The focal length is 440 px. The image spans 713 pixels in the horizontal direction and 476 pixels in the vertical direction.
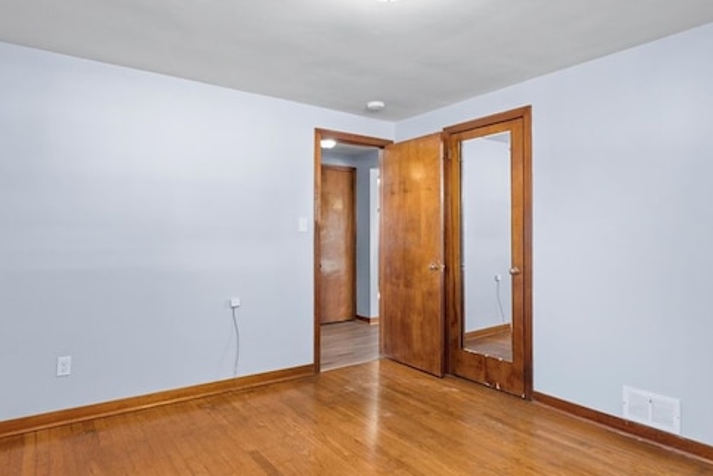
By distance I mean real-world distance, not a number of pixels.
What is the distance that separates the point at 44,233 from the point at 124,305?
2.15ft

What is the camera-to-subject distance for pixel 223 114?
137 inches

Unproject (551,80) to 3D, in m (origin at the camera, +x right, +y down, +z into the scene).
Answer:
(1.38, -1.11, 3.13)

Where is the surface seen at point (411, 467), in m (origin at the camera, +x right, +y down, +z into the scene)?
(0.29, 1.19, 2.24)

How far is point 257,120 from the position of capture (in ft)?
11.9

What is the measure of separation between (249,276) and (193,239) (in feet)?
1.74

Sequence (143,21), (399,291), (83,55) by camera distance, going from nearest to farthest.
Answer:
(143,21) → (83,55) → (399,291)

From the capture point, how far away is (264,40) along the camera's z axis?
8.58 ft

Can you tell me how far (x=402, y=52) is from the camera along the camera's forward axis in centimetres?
276

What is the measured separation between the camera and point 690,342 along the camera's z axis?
2.42m

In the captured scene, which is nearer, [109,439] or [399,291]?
[109,439]

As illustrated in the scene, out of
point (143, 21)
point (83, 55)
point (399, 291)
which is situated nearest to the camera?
point (143, 21)

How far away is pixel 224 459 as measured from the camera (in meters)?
2.36

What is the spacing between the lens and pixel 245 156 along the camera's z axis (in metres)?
3.58

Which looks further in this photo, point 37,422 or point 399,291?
point 399,291

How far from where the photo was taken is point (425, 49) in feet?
8.93

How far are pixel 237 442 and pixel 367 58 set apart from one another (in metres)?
2.47

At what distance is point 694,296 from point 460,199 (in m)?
1.80

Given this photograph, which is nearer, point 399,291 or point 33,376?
point 33,376

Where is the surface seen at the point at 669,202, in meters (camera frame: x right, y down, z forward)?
(1.79, -0.20, 2.51)

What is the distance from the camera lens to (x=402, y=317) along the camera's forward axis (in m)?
4.15

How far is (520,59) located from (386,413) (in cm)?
250

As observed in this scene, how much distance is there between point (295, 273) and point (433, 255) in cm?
121
